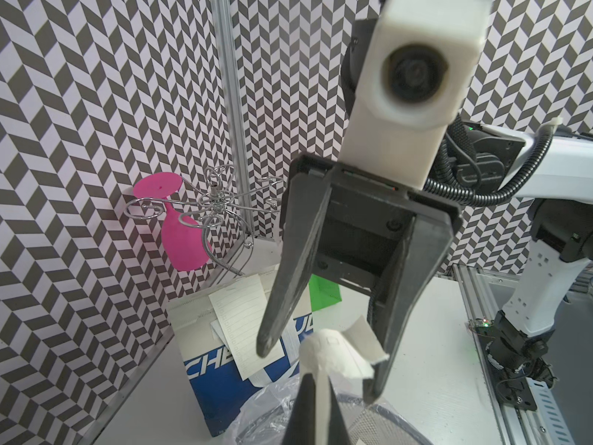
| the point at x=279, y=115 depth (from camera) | 27.9 inches |
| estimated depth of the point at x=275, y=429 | 8.7 inches |
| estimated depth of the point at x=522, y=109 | 21.6 inches |
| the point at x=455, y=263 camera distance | 31.1 inches |
